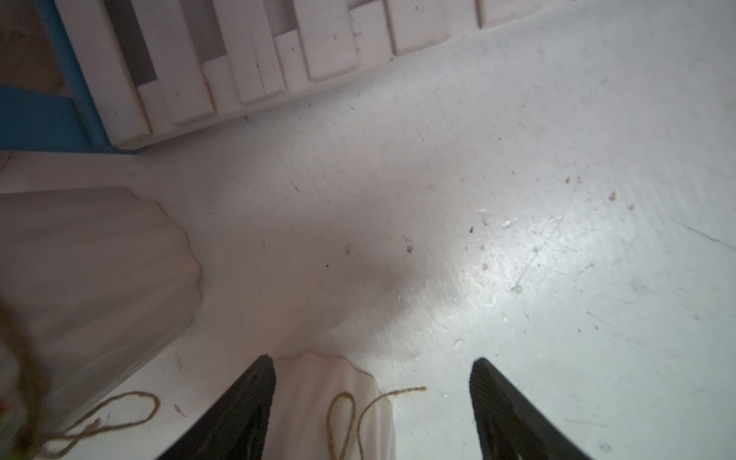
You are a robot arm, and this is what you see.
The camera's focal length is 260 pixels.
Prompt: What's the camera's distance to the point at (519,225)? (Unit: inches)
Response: 4.6

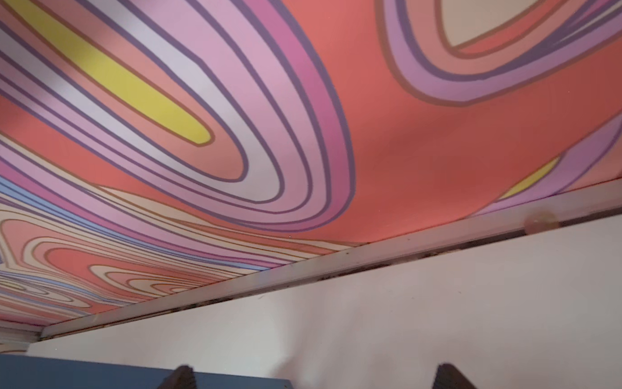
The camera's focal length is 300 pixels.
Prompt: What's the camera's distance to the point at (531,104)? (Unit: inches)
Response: 7.6

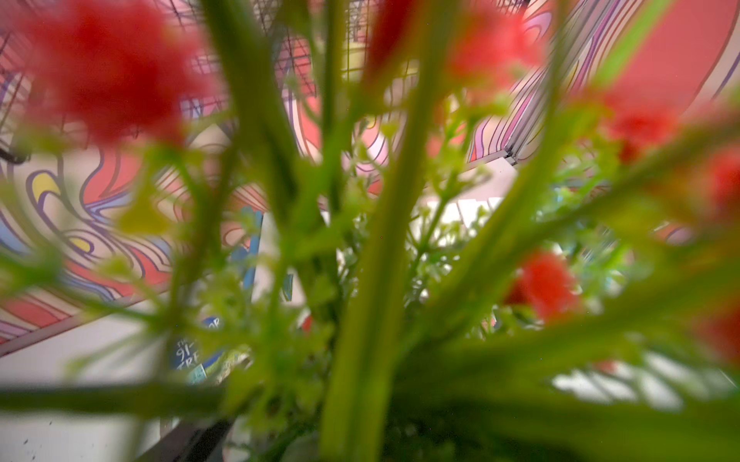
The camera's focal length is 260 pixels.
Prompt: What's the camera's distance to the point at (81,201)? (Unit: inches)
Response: 13.6

